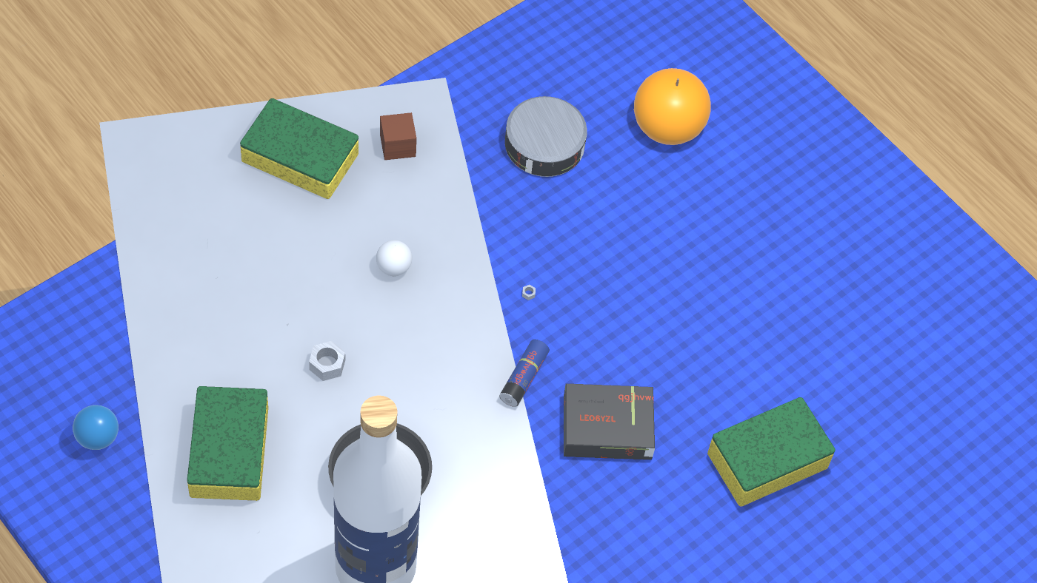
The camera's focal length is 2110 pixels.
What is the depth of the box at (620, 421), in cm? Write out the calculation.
Actual size ≈ 8.7 cm
Edges: (563, 419), (653, 423)
Size in the image = √((653 - 563)² + (423 - 419)²) = 90 px
Depth = focal length · actual size / size in the image = 2110 · 8.7 / 90 = 204.0 cm
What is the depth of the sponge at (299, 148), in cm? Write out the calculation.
Actual size ≈ 11.1 cm
Edges: (250, 126), (347, 169)
Size in the image = √((347 - 250)² + (169 - 126)²) = 106 px
Depth = focal length · actual size / size in the image = 2110 · 11.1 / 106 = 221.0 cm
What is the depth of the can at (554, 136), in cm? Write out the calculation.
Actual size ≈ 8.5 cm
Edges: (505, 136), (586, 136)
Size in the image = 586 - 505 = 81 px
Depth = focal length · actual size / size in the image = 2110 · 8.5 / 81 = 221.4 cm
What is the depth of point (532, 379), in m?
2.075
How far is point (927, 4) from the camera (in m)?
3.172
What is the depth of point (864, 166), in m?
2.254
